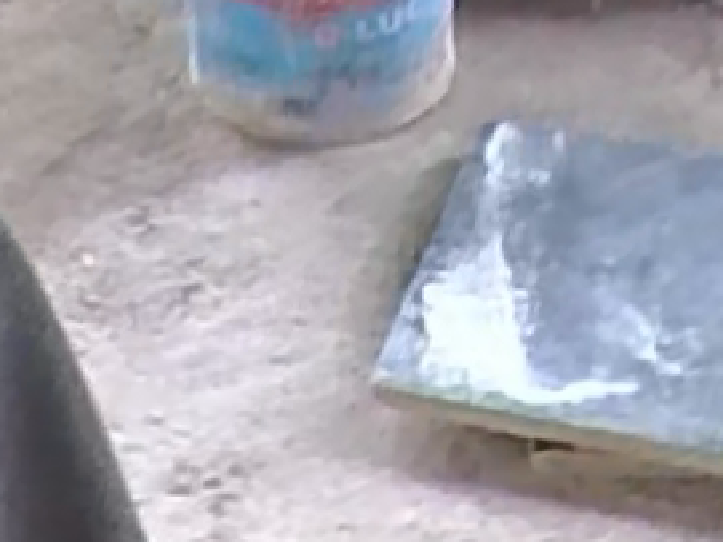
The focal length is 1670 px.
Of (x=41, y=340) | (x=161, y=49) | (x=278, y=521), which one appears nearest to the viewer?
(x=41, y=340)

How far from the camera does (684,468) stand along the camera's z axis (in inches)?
33.30

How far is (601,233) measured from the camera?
96.9cm

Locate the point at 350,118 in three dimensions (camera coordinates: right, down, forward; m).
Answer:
(-0.007, -0.098, 1.069)

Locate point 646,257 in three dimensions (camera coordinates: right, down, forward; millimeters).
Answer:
(160, -8, 951)

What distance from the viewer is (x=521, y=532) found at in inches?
33.13

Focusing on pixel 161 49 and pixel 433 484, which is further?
pixel 161 49

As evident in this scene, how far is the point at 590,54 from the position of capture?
1.157m

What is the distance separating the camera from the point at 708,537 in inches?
33.01

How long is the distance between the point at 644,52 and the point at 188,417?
1.487 ft

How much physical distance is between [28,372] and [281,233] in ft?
2.344

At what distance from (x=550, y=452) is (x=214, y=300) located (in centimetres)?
22.1

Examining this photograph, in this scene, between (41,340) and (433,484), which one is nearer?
(41,340)

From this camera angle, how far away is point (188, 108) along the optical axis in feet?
3.523

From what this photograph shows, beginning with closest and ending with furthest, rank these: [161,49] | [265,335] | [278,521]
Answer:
1. [278,521]
2. [265,335]
3. [161,49]

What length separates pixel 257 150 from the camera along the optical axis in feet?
3.543

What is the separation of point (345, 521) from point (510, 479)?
89 millimetres

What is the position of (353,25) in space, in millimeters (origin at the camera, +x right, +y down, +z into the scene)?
(-5, -151, 1026)

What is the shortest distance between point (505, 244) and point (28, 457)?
664 millimetres

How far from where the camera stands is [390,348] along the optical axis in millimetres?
903

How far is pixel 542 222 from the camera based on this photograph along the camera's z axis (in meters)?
0.982

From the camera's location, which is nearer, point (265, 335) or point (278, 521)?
point (278, 521)

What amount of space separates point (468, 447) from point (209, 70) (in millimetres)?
344
